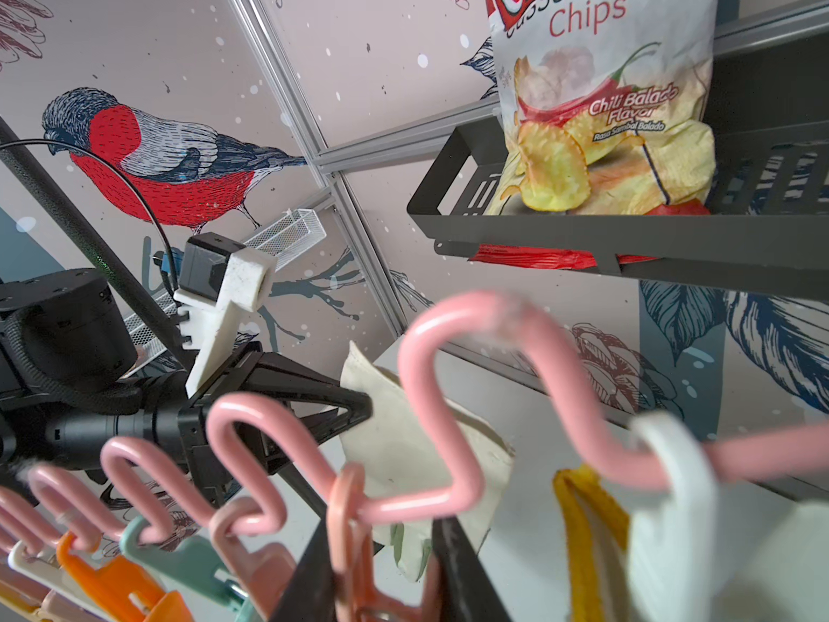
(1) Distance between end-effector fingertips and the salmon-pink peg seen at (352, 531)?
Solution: approximately 0.7 in
